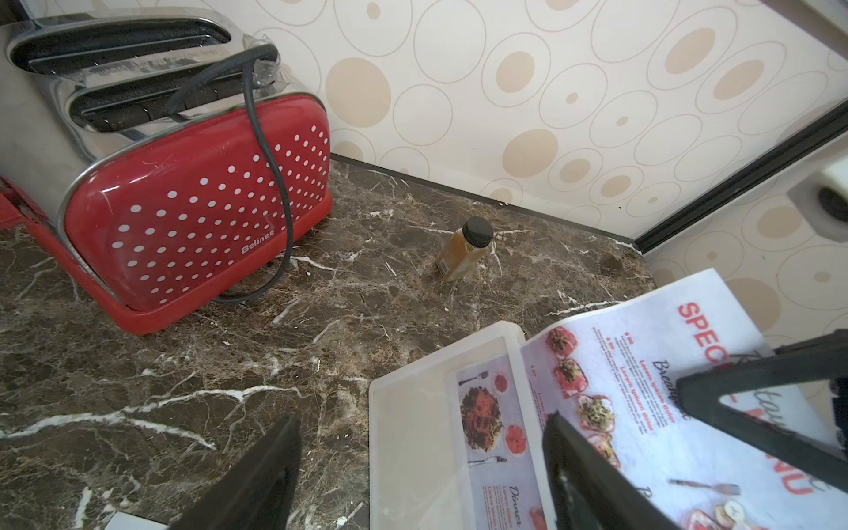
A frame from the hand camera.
To be level with the black cap at column 478, row 232, the gripper must still advance 31.8 cm.
Counting only the direction the gripper points, the menu at column 602, row 367 is ahead of the jaw tips by 6.4 cm.
The left/right gap between the gripper fingers and the menu at column 602, row 367 measures 10.4 cm to the right.
With the gripper as reference, the black cap at column 478, row 232 sits to the right.
